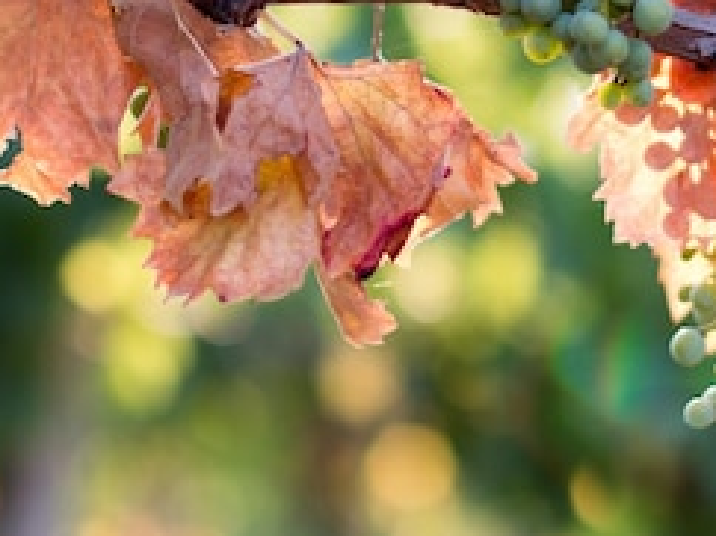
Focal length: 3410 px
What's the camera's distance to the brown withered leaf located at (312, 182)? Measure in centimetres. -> about 86.2cm
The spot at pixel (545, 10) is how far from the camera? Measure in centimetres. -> about 82.9cm
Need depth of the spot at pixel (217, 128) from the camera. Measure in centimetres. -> about 86.2cm
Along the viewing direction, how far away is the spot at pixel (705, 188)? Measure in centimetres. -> about 90.4cm
